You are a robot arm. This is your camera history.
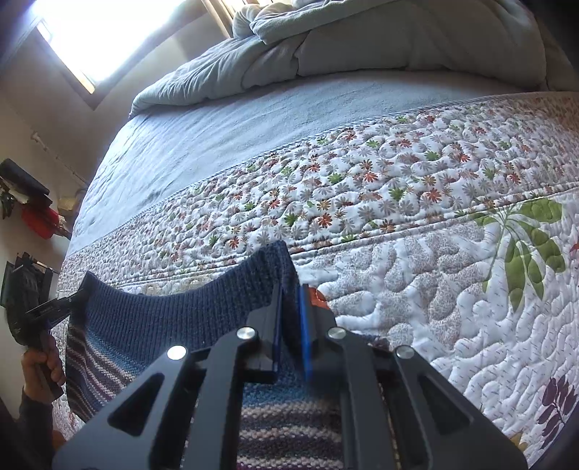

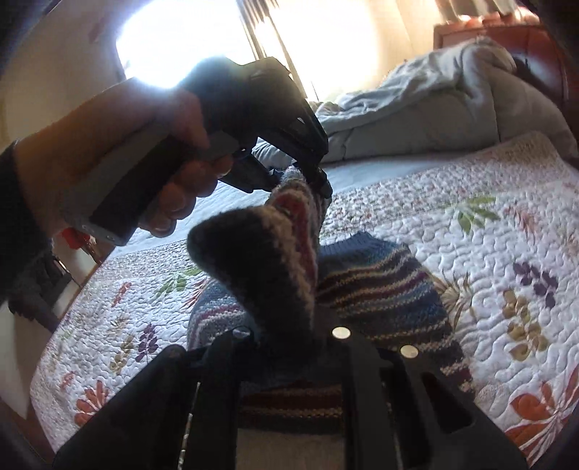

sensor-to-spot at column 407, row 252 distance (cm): 24.8
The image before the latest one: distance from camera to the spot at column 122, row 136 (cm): 82.5
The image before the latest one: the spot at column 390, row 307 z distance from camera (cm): 14.4
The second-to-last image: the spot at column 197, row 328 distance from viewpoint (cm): 17.2
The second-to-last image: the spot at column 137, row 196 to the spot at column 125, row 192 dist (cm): 12.3
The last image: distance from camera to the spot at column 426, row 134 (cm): 46.8
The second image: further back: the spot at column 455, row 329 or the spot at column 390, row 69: spot at column 390, row 69
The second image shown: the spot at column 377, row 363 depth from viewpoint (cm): 6.1
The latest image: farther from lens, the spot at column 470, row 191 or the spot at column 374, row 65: spot at column 374, row 65
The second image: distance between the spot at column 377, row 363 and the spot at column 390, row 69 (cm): 206.5
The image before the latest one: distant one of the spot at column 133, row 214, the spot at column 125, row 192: spot at column 125, row 192
